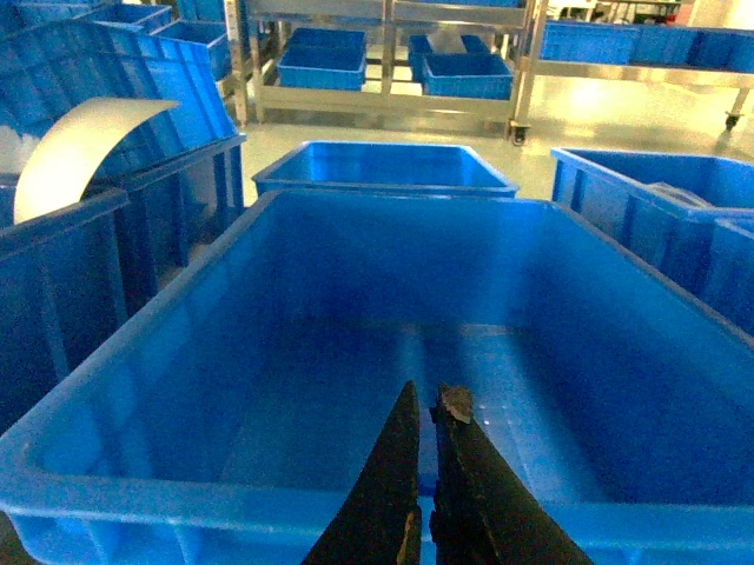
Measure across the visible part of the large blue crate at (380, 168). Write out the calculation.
True span ≈ 32.2 cm
Opposite edges: (266, 167), (495, 170)
Span in pixels = √((495 − 266)² + (170 − 167)²) = 229 px
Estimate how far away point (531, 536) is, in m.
0.062
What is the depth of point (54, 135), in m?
0.460
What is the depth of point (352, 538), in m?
0.061
